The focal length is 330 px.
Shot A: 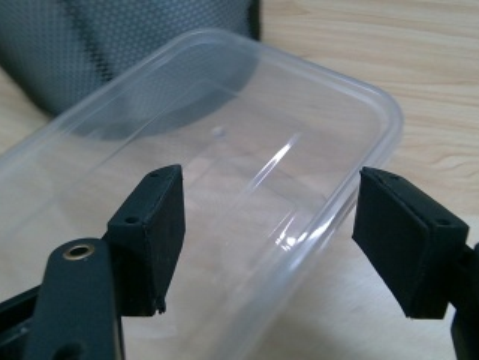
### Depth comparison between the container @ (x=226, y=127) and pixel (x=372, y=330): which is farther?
The container @ (x=226, y=127).

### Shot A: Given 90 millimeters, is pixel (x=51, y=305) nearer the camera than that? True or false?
True.

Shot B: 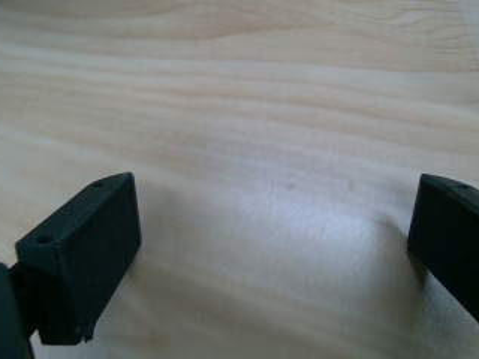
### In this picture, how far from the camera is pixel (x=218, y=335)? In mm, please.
101 millimeters.

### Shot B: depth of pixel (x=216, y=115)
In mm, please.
134 millimeters.

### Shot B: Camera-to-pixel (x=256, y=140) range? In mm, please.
128 millimeters.

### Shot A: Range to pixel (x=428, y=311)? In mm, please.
77 millimeters.

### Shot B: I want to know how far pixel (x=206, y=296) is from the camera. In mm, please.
106 millimeters.

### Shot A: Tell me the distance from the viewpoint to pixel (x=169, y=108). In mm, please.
223 millimeters.

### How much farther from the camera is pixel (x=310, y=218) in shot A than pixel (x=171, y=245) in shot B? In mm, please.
55 millimeters.

